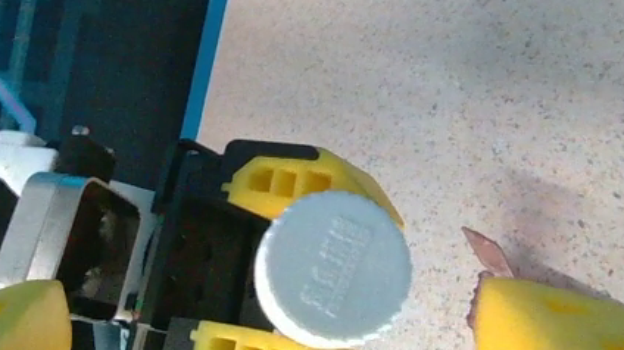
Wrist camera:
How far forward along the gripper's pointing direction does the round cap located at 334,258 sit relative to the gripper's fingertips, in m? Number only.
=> 0.050
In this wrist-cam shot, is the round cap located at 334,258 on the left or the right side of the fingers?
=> right
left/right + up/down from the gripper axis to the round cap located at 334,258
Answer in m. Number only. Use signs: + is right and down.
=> 0.018, 0.035
